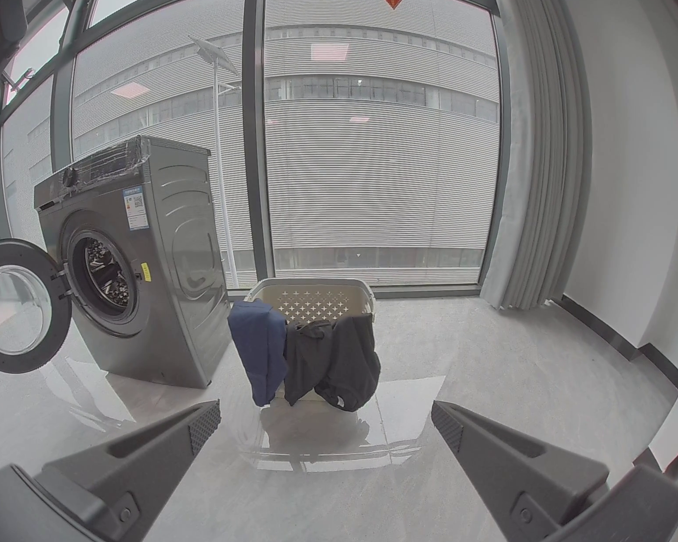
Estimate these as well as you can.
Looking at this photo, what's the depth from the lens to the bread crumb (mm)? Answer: Not found.
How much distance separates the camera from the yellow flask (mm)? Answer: Not found.
